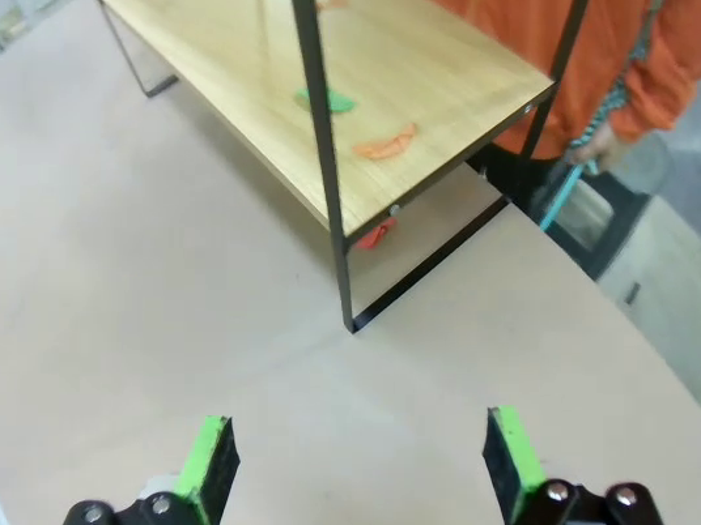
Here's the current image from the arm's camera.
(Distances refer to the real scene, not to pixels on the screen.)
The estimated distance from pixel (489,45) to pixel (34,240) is 0.53 meters.
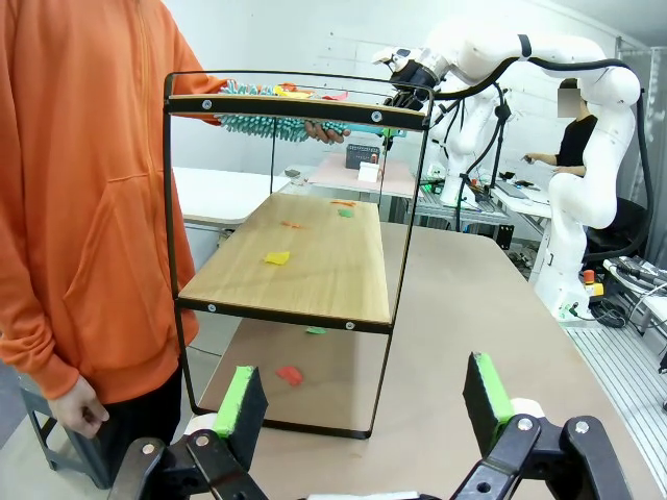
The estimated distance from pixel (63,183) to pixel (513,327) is 0.73 meters.
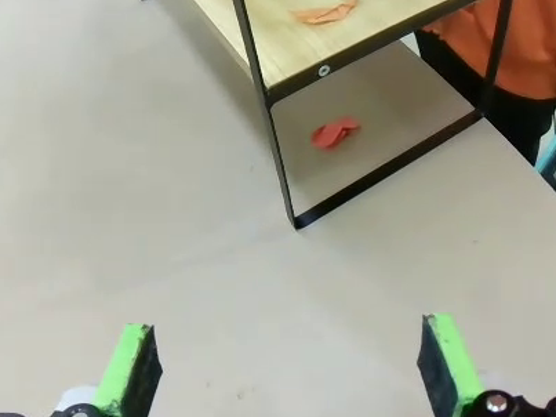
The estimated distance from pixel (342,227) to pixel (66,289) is 0.25 meters.
